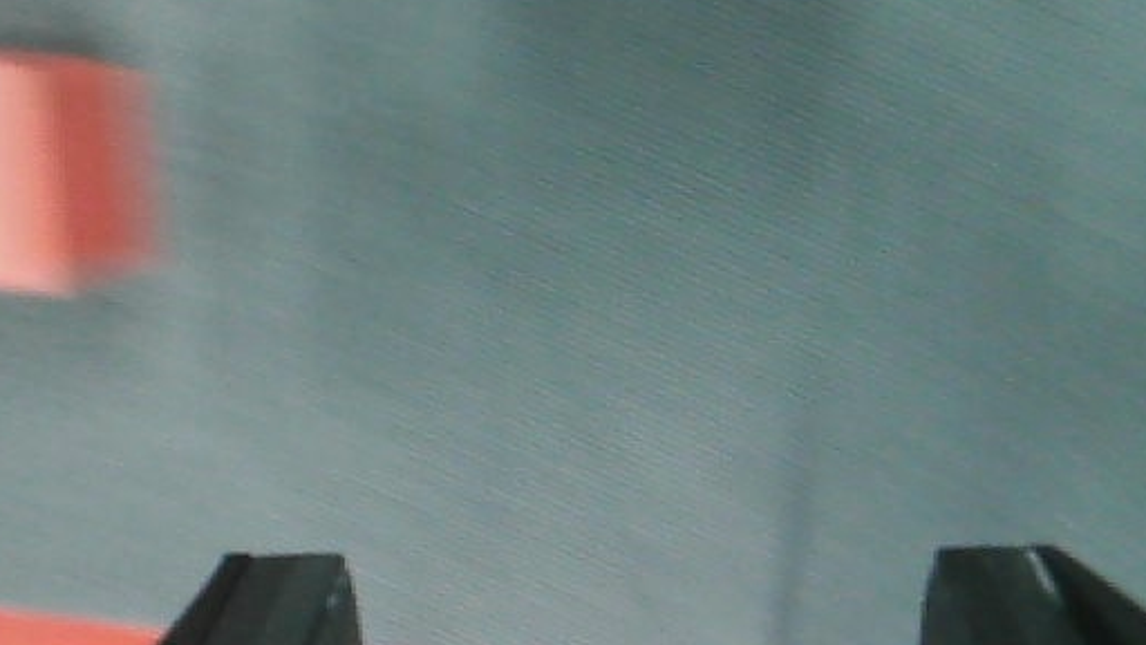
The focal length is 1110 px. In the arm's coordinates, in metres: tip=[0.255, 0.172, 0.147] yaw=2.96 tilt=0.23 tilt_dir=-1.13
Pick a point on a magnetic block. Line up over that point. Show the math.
Magnetic block: at (30, 202)
Spot straight below the gripper: (677, 410)
Error right in the image ≈ -0.113 m
Error up in the image ≈ 0.034 m
Image right, in the arm's axes = (cos(yaw), sin(yaw)) = (cos(2.96), sin(2.96)) = (-0.984, 0.181)
Image up, in the arm's axes = (-sin(yaw), cos(yaw)) = (-0.181, -0.984)
Move = error right × image right + error up × image up = -0.113 × (-0.984, 0.181) + 0.034 × (-0.181, -0.984) = (0.105, -0.054) m
Goal = tip + move = (0.255, 0.172) + (0.105, -0.054) = (0.360, 0.118) m
Distance to move = √(0.105² + (-0.054)²) = 0.118 m
Lined up already (within 0.02 m)? 0.118 ≥ 0.02, so no
